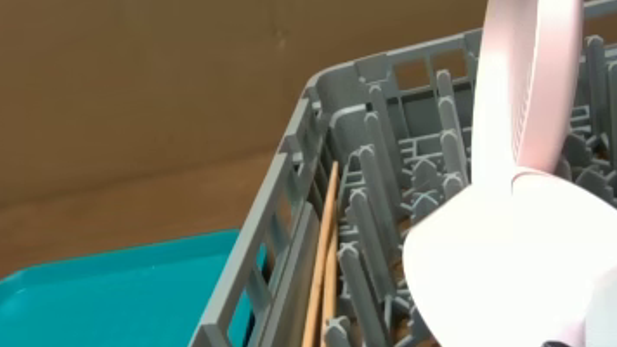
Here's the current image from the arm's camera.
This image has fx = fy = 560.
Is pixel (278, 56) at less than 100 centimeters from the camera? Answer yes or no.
Yes.

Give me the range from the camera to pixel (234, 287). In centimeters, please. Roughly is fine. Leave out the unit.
27

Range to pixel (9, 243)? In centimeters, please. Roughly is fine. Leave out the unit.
65

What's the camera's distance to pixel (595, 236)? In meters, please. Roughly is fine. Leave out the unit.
0.21

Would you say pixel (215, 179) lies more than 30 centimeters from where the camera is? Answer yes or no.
Yes.

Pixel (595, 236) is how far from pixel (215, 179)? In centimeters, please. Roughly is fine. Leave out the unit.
47

